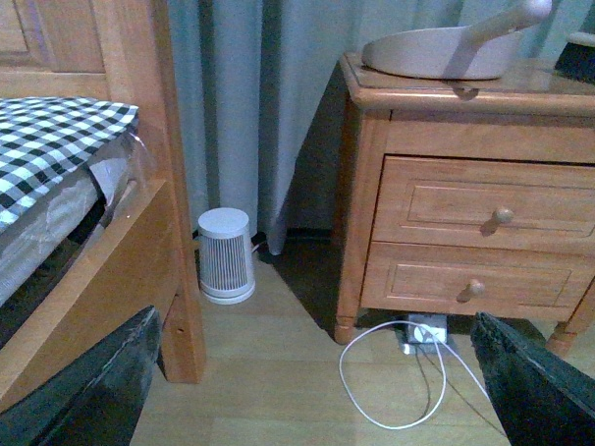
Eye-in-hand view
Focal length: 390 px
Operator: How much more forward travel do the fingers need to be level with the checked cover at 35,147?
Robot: 8.8 in
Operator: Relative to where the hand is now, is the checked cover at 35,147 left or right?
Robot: left
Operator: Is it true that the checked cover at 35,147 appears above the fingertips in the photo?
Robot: yes
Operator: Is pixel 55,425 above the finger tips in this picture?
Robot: no
